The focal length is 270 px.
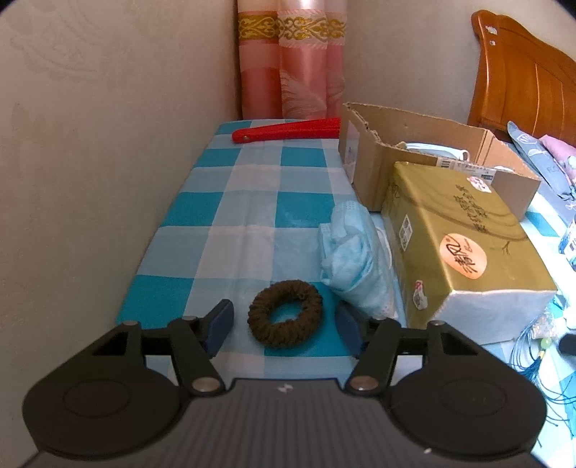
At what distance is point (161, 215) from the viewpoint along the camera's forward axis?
240 millimetres

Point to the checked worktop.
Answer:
[252,202]

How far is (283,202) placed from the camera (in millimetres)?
255

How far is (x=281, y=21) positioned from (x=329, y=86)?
0.645 feet

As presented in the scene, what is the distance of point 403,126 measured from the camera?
0.982 feet

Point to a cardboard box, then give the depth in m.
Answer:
(382, 158), 0.200 m

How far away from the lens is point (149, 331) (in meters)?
0.089

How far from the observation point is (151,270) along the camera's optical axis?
0.193m

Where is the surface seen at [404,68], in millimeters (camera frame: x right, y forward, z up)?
(495, 862, 722)

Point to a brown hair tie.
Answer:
(285, 313)

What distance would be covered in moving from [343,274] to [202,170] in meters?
0.247

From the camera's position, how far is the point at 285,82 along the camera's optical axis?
1.548ft

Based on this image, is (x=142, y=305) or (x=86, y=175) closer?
(x=86, y=175)

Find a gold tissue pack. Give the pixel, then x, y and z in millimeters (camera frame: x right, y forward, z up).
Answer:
(464, 248), at (97, 121, -3)

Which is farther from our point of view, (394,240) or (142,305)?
(394,240)

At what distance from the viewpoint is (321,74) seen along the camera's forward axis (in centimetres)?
44.2

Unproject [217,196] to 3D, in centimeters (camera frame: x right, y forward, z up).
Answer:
(-6.9, 26.5, 4.7)

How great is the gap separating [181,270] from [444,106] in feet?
4.174

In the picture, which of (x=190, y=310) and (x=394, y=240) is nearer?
(x=190, y=310)

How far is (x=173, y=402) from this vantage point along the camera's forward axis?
0.051m

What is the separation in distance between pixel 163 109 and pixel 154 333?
0.220m
